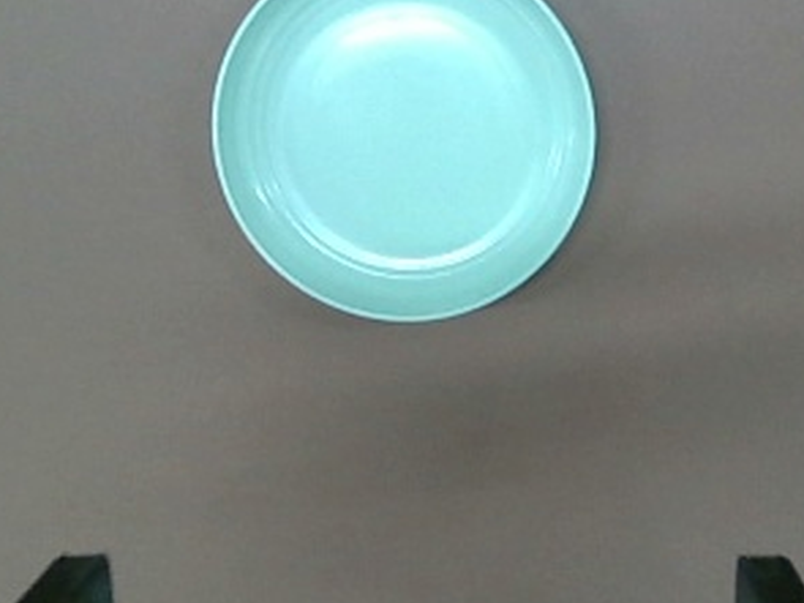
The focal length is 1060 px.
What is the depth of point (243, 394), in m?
0.592
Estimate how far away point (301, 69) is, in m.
0.556
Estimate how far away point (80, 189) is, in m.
0.578
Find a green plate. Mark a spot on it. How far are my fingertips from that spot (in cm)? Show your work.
Where the fingertips would meet: pixel (427, 578), depth ~ 16.4 cm
Green plate: pixel (407, 129), depth ~ 55.9 cm
Ahead = object depth - fingertip depth = 55.9 - 16.4 = 39.5 cm
Right of the fingertips ~ -3.5 cm
Down from the fingertips ~ -8.8 cm
Total distance = sqrt(ahead**2 + right**2 + down**2) = sqrt(39.5**2 + (-3.5)**2 + (-8.8)**2) = 40.6 cm
